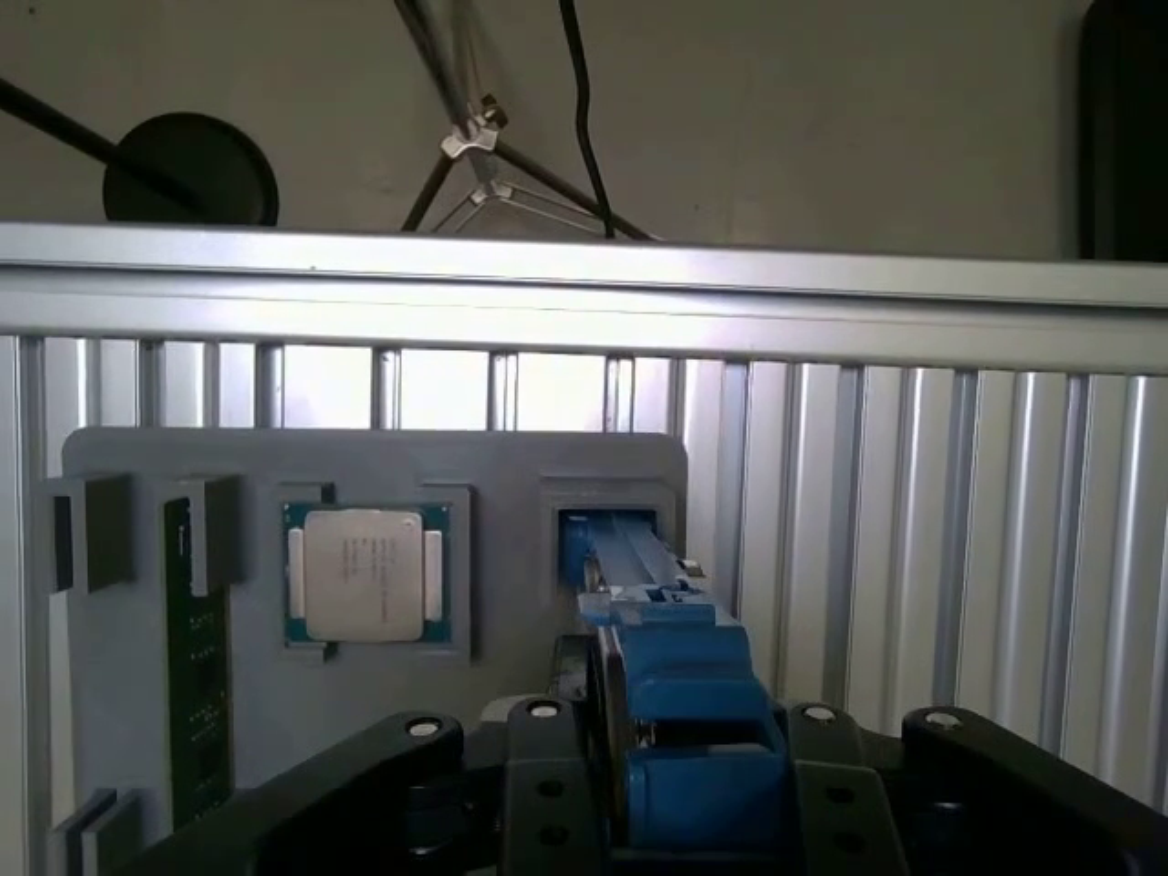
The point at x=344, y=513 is 2.0 cm above the table.
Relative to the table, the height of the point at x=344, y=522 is 2.1 cm.
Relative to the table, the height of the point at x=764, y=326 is 0.0 cm.
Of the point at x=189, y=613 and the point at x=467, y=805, the point at x=467, y=805 is higher.
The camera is 25.1 cm above the table.
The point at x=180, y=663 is 2.6 cm above the table.
